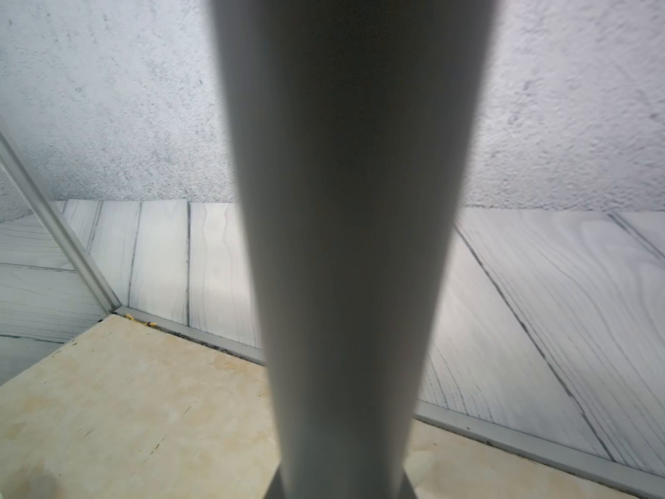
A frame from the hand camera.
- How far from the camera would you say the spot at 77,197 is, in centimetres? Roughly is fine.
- The spot at 77,197 sits about 56 centimetres away.
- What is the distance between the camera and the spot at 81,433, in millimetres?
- I'd say 403 millimetres.
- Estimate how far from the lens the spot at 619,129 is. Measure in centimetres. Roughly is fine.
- That's 18 centimetres.
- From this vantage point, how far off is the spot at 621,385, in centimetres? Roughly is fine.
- About 24 centimetres from the camera.
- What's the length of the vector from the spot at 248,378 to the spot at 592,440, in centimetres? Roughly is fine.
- They're about 43 centimetres apart.
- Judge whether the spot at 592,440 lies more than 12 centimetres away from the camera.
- yes
